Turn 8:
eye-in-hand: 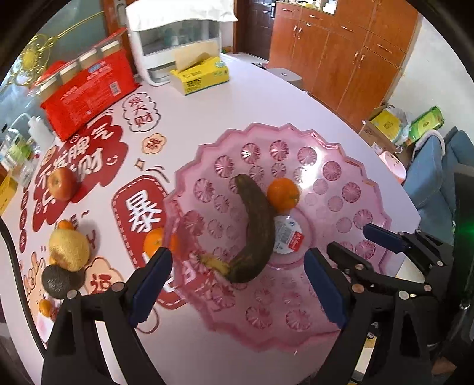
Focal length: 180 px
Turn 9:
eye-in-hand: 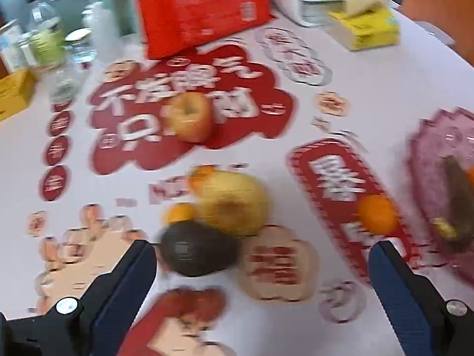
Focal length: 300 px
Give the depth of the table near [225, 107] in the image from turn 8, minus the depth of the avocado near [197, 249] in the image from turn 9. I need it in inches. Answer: 4 inches
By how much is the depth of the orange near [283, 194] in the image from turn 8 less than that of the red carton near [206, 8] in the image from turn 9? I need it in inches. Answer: 11 inches
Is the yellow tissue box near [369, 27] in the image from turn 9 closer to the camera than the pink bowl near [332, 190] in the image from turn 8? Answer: Nope
